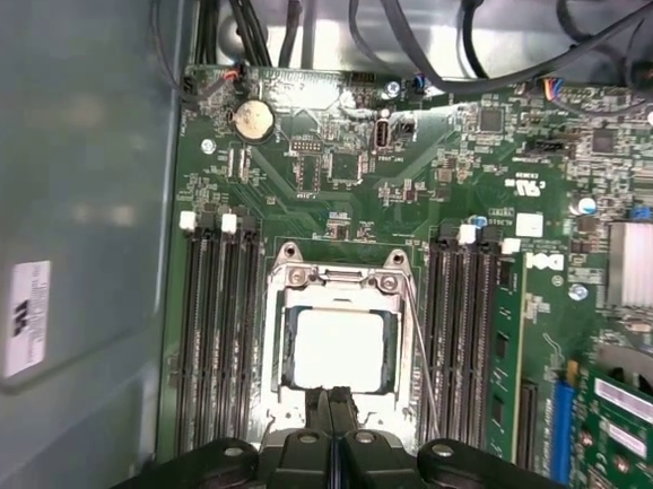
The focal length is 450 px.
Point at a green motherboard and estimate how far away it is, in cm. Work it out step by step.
Location: (485, 200)
Opposite edges: (169, 262), (607, 284)
Size in pixels = sqrt((607 - 169)^2 + (284 - 262)^2) = 439 px
True size ≈ 22.5 cm
Depth = focal length * true size / size in pixels = 450 * 22.5 / 439 = 23.1 cm
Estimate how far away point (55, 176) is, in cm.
13.3
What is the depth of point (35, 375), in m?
0.129
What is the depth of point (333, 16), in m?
0.250
